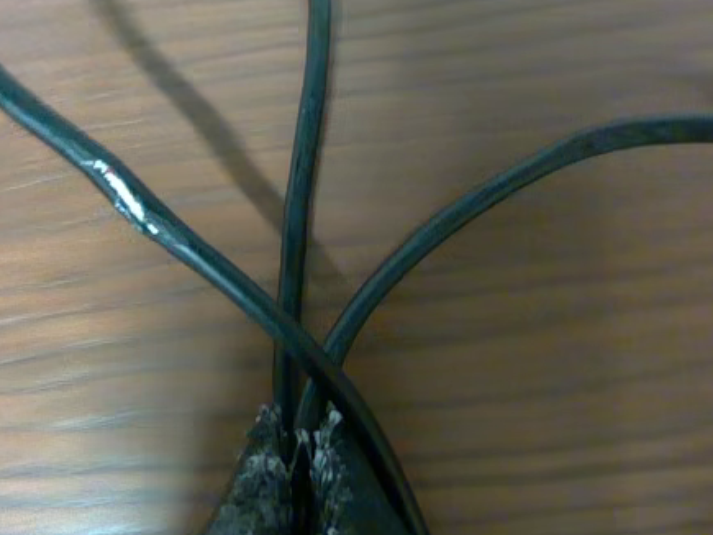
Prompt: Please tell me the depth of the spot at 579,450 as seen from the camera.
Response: 10.5 cm

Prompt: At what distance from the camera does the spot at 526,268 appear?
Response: 11.1 cm

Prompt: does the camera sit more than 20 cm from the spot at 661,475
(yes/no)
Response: No

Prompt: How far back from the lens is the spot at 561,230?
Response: 11.3 cm

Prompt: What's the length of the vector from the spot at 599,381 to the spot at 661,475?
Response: 2.0 cm

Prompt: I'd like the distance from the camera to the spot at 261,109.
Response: 11.2 cm

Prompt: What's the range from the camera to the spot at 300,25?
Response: 11.7 cm

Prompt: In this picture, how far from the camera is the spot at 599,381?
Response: 10.8 cm

